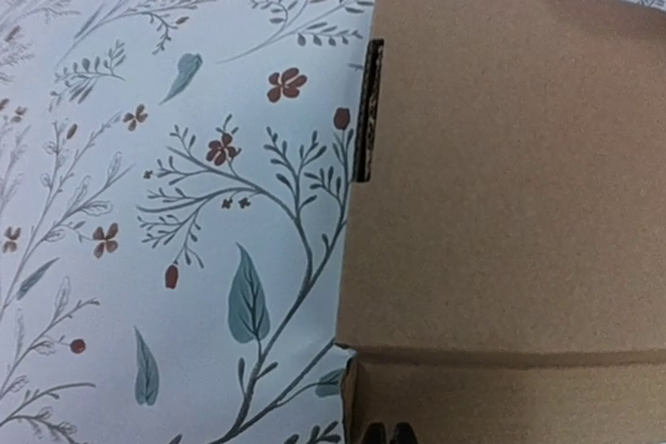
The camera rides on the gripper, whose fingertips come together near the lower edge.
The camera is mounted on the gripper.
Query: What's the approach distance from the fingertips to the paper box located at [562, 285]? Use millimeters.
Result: About 18 millimeters
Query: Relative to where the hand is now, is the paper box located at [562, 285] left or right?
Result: Right
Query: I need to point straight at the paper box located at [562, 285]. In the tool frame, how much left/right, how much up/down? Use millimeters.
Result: 41 millimeters to the right, then 34 millimeters up
